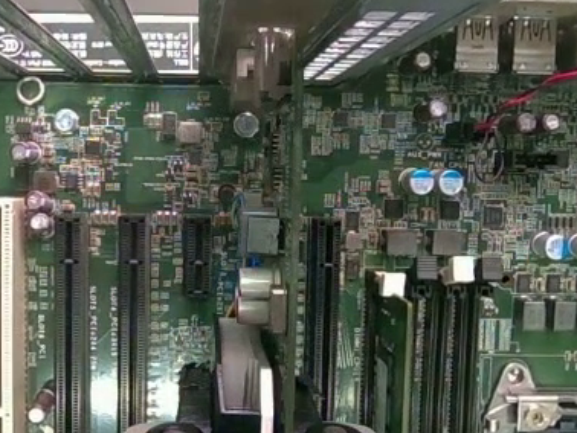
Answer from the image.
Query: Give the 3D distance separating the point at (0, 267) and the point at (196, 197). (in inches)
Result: approximately 2.6 in
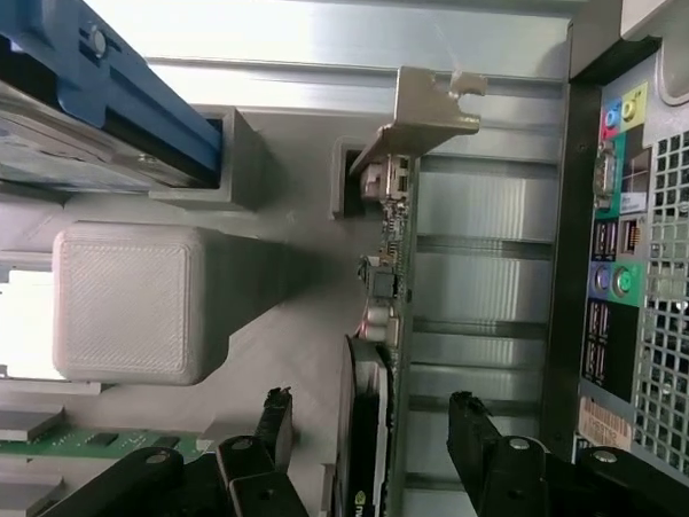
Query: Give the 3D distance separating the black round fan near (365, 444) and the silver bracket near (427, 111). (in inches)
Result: approximately 4.0 in
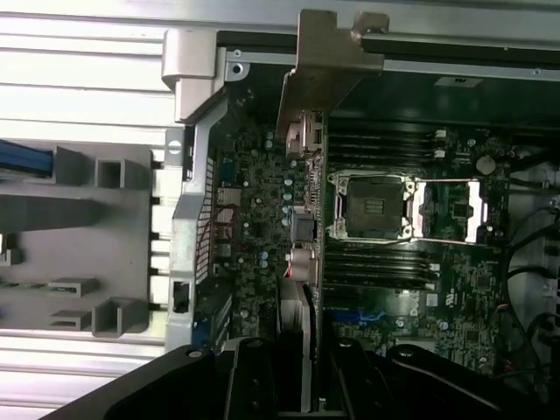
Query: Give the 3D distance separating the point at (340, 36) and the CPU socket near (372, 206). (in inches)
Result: approximately 10.9 in
